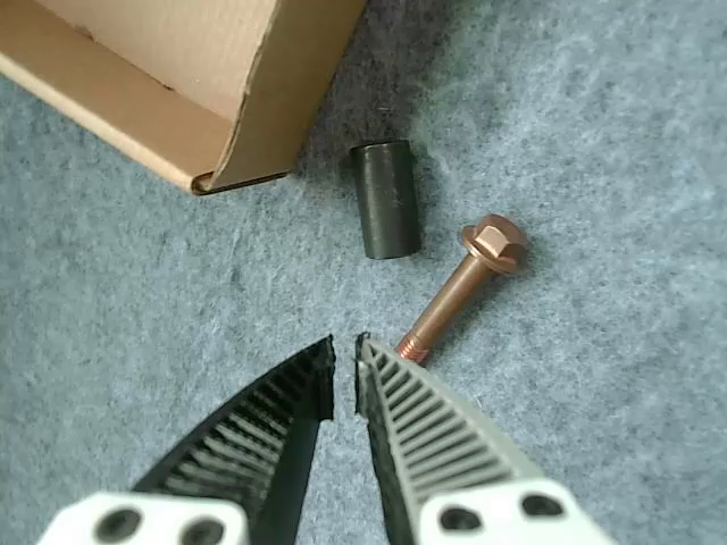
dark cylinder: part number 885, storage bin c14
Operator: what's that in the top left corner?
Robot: an open cardboard box
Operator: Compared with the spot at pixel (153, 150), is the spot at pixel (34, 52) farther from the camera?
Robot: yes
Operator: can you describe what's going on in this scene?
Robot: a gripper with two ribbed fingers is reaching over a grey-blue felt-like surface. in front of it lie a dark cylinder and a copper-coloured bolt with a flanged hex head. part of an open cardboard box shows as well.
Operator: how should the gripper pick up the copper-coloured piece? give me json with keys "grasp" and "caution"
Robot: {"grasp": "close the jaws across the smooth middle of the shank, lined up square to its length", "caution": "avoid pinching the threads, and watch for it rolling"}
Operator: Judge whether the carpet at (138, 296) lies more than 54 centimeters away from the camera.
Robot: no
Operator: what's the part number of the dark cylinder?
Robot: 885
